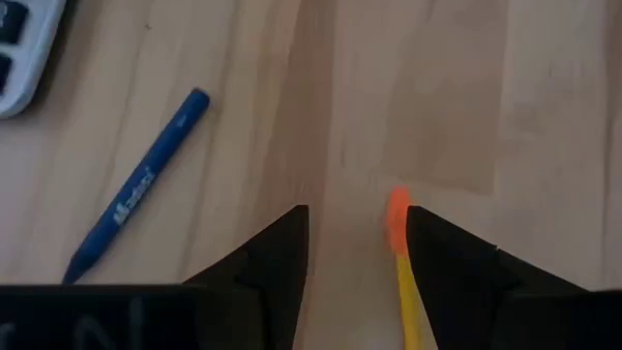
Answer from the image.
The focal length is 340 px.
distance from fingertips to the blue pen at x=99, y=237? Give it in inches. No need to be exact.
Looks like 4 inches.
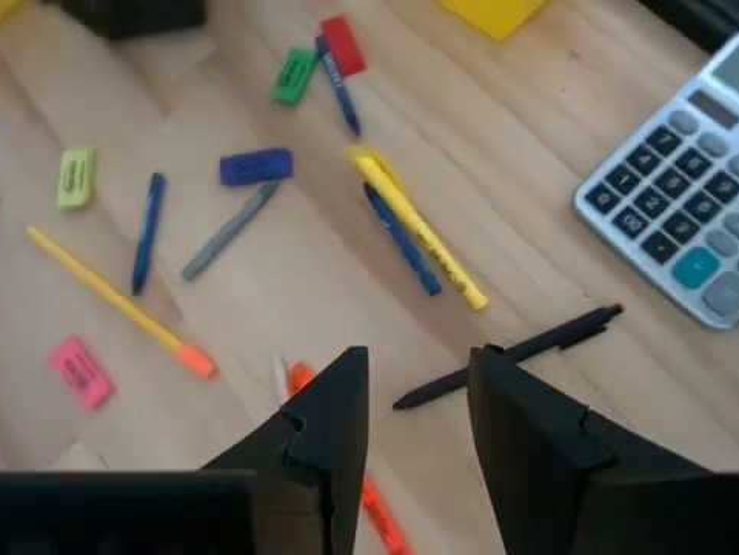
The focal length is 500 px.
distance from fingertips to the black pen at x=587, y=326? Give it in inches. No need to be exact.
Looks like 8 inches.
